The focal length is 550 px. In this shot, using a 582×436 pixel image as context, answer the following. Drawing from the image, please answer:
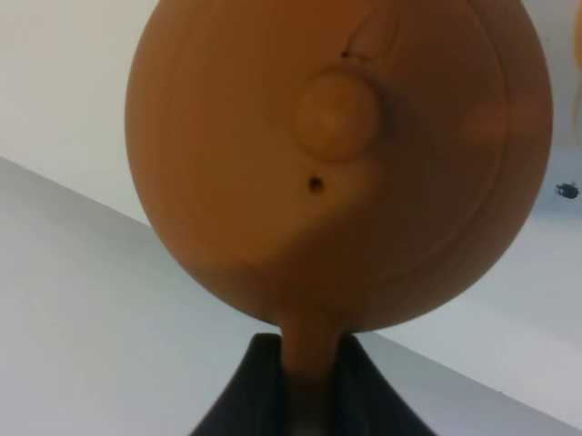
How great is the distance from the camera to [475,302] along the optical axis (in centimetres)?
30.1

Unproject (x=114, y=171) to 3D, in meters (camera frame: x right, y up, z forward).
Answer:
(-0.123, 0.032, 0.386)

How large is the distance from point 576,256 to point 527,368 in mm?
118

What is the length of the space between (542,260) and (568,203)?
0.043 meters

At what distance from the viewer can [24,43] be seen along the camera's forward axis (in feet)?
1.015

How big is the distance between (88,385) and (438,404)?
0.248 metres

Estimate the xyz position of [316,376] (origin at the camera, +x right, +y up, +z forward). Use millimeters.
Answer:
(4, -27, 94)

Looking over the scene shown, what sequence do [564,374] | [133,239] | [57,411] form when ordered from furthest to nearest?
[133,239], [57,411], [564,374]

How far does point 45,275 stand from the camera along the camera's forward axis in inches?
16.56

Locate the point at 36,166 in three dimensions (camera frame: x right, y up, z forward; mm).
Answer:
(-202, 40, 444)

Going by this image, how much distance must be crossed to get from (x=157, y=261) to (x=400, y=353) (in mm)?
199

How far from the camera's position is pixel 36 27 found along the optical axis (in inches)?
11.45

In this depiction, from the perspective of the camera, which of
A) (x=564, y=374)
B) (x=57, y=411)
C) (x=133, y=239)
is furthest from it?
(x=133, y=239)

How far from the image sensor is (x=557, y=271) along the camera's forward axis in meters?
0.252

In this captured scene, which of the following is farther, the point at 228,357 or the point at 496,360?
the point at 228,357

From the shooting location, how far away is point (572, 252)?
0.783 ft

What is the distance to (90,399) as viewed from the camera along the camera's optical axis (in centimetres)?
38.4

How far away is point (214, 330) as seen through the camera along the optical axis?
0.417 metres

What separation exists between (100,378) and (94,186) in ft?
0.463

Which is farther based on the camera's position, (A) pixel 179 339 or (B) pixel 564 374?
(A) pixel 179 339

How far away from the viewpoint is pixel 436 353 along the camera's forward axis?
1.213ft

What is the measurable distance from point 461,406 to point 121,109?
30.3 centimetres

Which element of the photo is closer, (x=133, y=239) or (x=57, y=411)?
(x=57, y=411)
